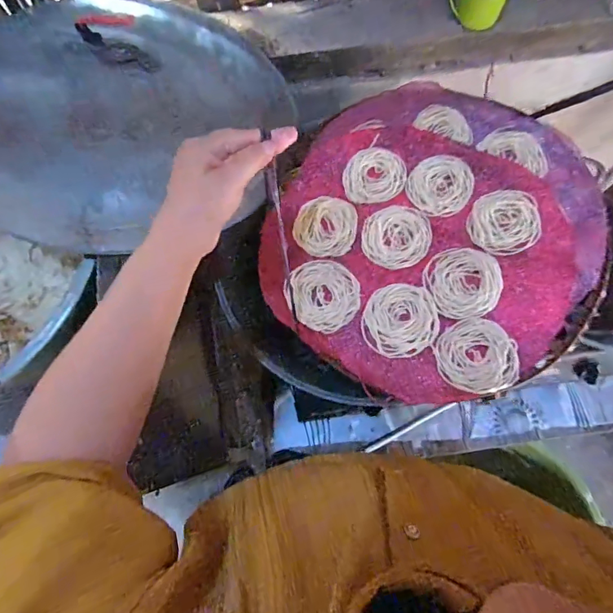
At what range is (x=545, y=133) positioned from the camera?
0.518 m

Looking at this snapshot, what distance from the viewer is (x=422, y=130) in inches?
21.20

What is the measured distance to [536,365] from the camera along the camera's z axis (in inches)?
18.19

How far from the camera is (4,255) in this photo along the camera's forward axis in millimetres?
632

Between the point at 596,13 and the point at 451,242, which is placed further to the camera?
the point at 596,13

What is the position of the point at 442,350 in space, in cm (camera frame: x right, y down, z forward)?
(14.5, 4.2, 47.7)

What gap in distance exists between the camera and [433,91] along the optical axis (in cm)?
54.8

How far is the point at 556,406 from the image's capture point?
900mm

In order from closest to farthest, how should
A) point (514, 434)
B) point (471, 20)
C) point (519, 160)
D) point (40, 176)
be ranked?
1. point (40, 176)
2. point (519, 160)
3. point (471, 20)
4. point (514, 434)

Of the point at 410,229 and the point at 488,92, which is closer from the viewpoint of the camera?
the point at 410,229

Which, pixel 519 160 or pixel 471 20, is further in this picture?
pixel 471 20

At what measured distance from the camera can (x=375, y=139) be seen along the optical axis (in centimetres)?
53.3

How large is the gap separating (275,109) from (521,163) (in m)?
0.315

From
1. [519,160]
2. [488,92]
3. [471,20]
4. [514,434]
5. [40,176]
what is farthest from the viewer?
[514,434]

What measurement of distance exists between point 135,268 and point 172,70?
33.3 cm

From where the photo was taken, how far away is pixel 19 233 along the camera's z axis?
47.2cm

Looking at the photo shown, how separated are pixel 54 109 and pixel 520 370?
1.845 ft

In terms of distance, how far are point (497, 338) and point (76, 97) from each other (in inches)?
20.65

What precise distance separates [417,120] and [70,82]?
41.0 cm

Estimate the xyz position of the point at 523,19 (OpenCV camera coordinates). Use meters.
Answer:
(0.388, -0.515, 0.736)

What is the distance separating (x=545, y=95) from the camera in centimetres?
75.3

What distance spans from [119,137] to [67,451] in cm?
32.8

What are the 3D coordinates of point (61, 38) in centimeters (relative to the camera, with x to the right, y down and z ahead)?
(-29.3, -32.5, 51.2)
